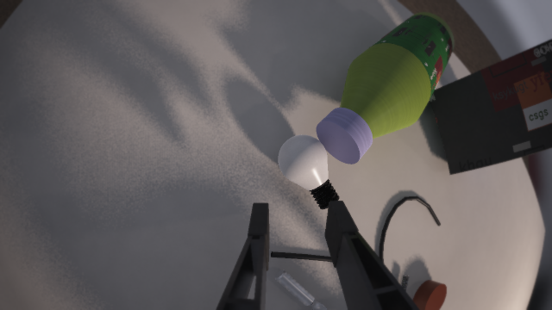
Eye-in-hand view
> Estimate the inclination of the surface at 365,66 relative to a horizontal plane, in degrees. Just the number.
63
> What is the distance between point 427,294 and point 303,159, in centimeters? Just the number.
17.4
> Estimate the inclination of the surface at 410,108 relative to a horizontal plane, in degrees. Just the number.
45
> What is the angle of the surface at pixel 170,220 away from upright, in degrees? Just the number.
90
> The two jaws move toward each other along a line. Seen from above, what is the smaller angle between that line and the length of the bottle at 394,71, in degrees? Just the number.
43
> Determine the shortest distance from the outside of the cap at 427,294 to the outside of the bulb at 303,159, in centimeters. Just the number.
14.0
